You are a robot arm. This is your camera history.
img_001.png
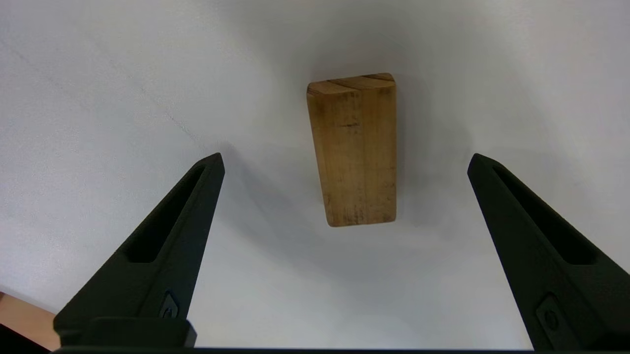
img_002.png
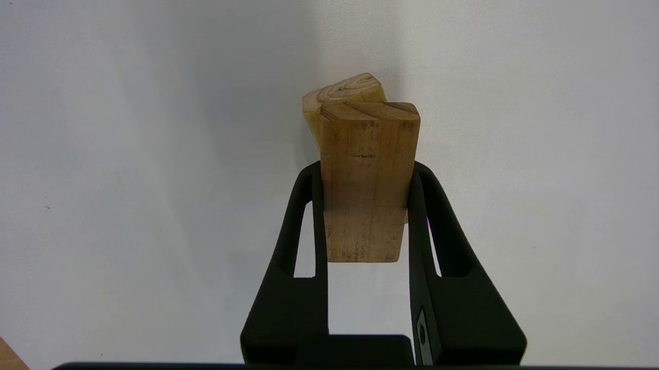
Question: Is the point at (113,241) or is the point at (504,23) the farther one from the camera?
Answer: the point at (113,241)

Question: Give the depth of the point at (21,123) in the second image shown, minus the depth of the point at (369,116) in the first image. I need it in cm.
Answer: 9.8cm

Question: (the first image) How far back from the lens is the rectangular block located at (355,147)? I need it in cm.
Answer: 11.2cm

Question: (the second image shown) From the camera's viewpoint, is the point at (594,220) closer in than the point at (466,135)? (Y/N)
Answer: N

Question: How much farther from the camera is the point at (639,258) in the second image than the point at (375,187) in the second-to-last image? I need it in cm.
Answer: 16.0cm

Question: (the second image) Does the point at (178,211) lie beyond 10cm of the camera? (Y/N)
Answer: Y

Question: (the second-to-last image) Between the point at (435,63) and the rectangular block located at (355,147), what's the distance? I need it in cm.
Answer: 4.4cm

